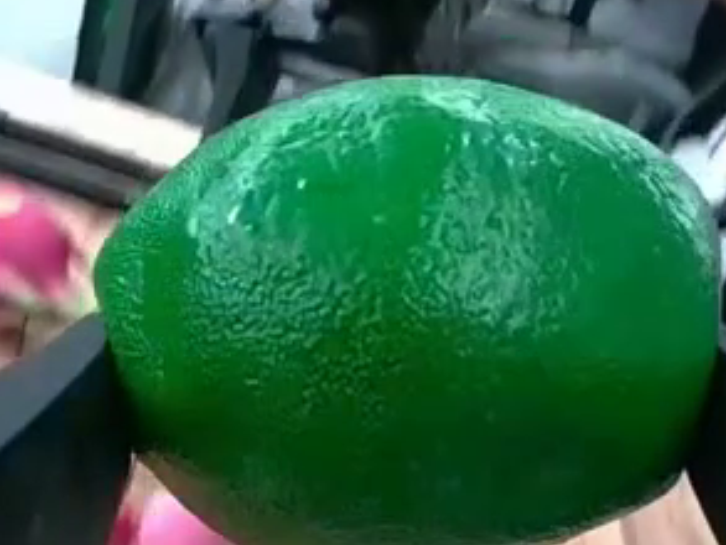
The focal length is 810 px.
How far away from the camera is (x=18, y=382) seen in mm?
82

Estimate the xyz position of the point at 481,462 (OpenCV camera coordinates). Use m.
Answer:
(0.012, 0.019, 0.083)

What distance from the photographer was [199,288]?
84 mm

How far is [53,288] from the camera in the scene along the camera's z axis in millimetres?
529

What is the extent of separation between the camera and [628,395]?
0.085m

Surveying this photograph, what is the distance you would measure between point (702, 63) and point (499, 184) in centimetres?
213.1

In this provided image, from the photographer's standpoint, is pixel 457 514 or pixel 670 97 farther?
pixel 670 97

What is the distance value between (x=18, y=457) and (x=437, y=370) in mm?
39

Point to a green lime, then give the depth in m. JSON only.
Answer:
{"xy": [407, 325], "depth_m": 0.079}

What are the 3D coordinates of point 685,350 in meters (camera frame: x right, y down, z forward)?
(0.035, 0.008, 0.088)

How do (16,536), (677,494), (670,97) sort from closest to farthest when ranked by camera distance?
1. (16,536)
2. (677,494)
3. (670,97)

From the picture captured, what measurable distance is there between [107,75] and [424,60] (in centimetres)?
179.1

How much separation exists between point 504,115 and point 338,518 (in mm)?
47

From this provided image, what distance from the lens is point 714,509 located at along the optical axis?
0.317 feet

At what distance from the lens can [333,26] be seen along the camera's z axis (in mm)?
400

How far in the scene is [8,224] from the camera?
51.6 centimetres

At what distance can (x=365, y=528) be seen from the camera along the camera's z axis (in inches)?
3.41

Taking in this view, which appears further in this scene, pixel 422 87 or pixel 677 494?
pixel 677 494
